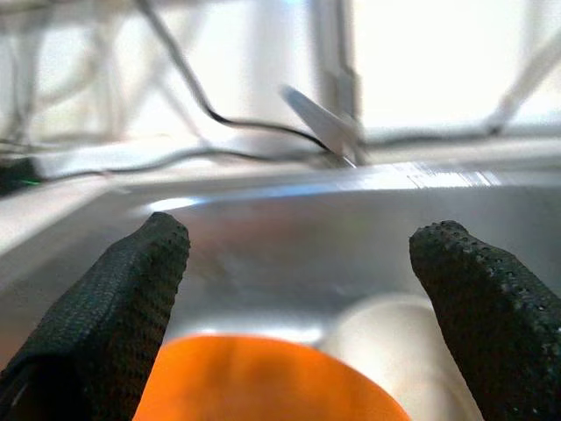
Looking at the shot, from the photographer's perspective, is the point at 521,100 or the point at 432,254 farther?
the point at 521,100

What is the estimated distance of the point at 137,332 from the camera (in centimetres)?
6.7

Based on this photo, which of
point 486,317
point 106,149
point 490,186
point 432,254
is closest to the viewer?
point 486,317

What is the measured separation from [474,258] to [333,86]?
0.285 meters

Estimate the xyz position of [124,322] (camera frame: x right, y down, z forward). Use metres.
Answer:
(-0.028, 0.021, 0.063)

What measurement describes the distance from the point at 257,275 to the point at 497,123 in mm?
300

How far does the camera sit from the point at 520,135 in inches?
14.22

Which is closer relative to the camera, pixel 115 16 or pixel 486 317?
pixel 486 317

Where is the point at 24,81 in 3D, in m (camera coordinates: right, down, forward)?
(-0.324, -0.156, 0.438)

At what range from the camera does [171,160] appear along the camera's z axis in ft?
1.419

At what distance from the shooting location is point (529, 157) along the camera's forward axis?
31.4cm

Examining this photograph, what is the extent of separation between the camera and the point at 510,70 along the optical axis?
0.358 metres

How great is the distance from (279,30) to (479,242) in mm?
360

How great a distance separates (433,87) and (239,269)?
28.4 centimetres

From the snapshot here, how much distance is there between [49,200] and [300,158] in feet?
0.921

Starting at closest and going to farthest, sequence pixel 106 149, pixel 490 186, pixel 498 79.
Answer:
pixel 490 186
pixel 498 79
pixel 106 149

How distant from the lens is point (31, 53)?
42.3 centimetres

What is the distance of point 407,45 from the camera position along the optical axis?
0.363m

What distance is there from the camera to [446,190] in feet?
0.995

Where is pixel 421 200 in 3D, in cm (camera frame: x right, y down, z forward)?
(12.5, -0.4, 31.0)

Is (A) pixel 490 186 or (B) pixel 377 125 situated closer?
(A) pixel 490 186

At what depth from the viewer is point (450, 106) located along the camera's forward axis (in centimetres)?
37.9

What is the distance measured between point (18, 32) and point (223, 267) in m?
0.375
